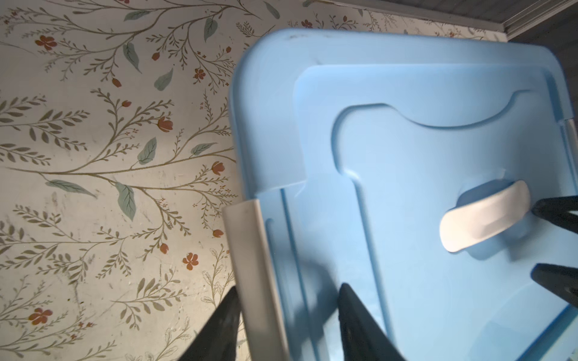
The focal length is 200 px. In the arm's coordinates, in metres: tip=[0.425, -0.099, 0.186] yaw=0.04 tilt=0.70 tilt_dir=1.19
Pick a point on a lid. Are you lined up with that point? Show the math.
Lid: pixel (384, 128)
Spot straight below the gripper: (287, 297)
Error right in the picture ≈ 0.054 m
Error up in the picture ≈ 0.081 m
Picture right, in the arm's axes = (cos(yaw), sin(yaw)) = (cos(0.04), sin(0.04)) = (0.999, 0.040)
Picture up, in the arm's axes = (-sin(yaw), cos(yaw)) = (-0.040, 0.999)
Move = error right * picture right + error up * picture up = 0.054 * (0.999, 0.040) + 0.081 * (-0.040, 0.999) = (0.051, 0.083) m
Goal = tip + move = (0.425, -0.099) + (0.051, 0.083) = (0.476, -0.016) m
Length of the move = sqrt(0.051^2 + 0.083^2) = 0.097 m
Lined up (within 0.02 m)? 0.097 >= 0.02, so no
